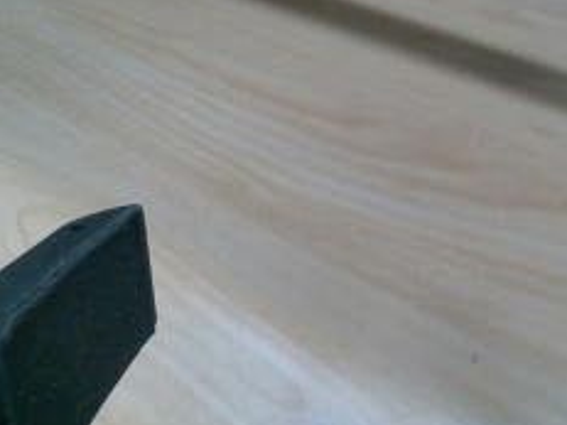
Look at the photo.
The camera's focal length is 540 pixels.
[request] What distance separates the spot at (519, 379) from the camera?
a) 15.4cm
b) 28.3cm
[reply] a) 15.4cm
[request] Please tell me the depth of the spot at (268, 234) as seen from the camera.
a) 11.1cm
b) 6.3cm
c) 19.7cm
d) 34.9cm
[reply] c) 19.7cm
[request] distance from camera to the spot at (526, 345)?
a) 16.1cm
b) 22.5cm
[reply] a) 16.1cm
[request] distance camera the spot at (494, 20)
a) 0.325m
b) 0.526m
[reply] a) 0.325m
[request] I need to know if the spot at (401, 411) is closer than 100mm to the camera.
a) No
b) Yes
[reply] a) No
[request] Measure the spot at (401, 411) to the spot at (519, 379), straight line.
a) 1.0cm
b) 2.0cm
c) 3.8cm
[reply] c) 3.8cm
